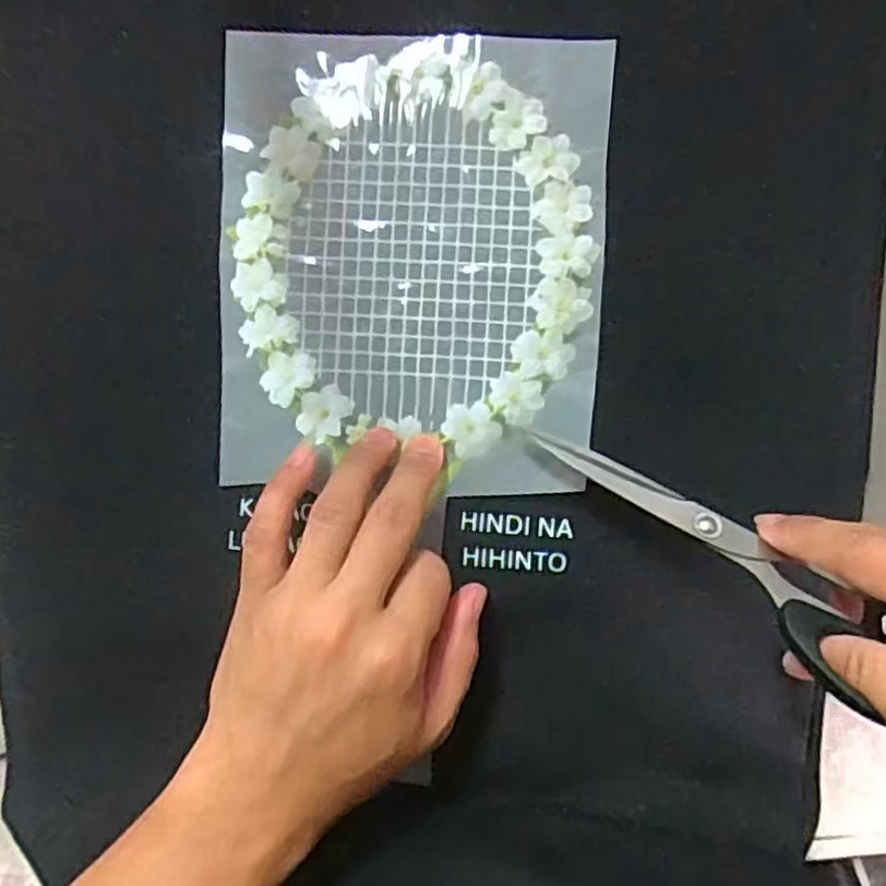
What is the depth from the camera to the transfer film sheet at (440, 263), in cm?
32.7
